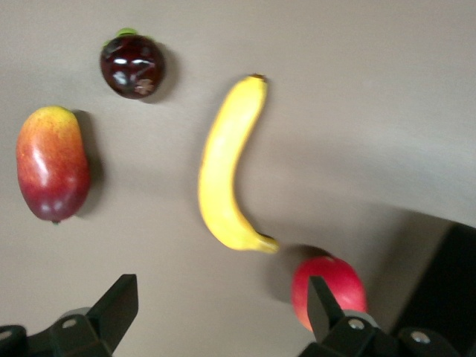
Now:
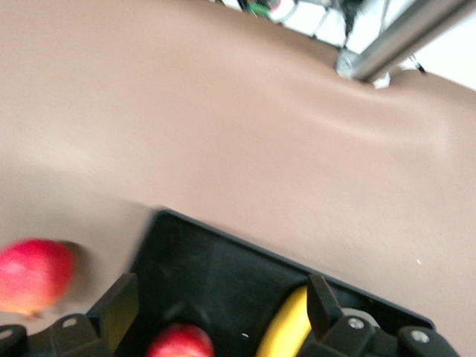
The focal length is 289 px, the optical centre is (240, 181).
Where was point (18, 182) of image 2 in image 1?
[285, 193]
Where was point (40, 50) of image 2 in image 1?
[301, 29]
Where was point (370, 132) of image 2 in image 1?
out of view
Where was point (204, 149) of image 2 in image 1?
out of view
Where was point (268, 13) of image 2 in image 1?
out of view
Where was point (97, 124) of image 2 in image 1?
[371, 121]
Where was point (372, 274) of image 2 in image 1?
out of view
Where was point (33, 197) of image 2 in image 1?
[302, 208]
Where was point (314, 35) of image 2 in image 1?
out of view
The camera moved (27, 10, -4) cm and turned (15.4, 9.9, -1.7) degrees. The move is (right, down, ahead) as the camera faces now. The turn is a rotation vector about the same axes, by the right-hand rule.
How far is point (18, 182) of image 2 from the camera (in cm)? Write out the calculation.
Match in image 1: (285, 193)
Lens distortion: small
Corrected for the turn = (285, 193) rotated by (-15.4, -9.9, 1.7) degrees = (234, 274)
Shift in x = 234 - 18 = 216 px
Pixels from centre = 234 - 240 = -6 px
Depth = (focal length · move right - pixels from centre · move ahead) / shift = (289 · 27 - (-6) · (-4)) / 216 = (7803 - 24) / 216 = 7779 / 216 = 36.0 cm
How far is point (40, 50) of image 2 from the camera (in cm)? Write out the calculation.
Match in image 1: (301, 29)
Lens distortion: small
Corrected for the turn = (301, 29) rotated by (-15.4, -9.9, 1.7) degrees = (250, 121)
Shift in x = 250 - 40 = 210 px
Pixels from centre = 250 - 240 = 10 px
Depth = (focal length · move right - pixels from centre · move ahead) / shift = (289 · 27 - 10 · (-4)) / 210 = (7803 - (-40)) / 210 = 7843 / 210 = 37.3 cm
